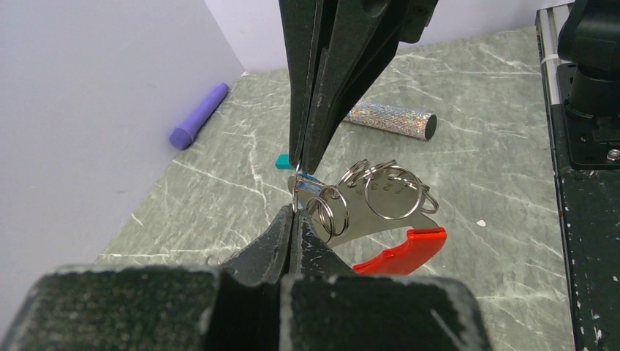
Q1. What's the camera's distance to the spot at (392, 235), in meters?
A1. 0.394 meters

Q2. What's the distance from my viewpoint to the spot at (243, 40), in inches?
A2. 33.5 inches

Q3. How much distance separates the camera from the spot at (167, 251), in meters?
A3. 0.530 meters

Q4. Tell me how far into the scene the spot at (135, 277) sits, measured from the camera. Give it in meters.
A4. 0.034 meters

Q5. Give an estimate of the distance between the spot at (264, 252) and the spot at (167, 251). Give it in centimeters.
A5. 50.3 centimeters

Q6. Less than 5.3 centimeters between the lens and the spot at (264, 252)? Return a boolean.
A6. false

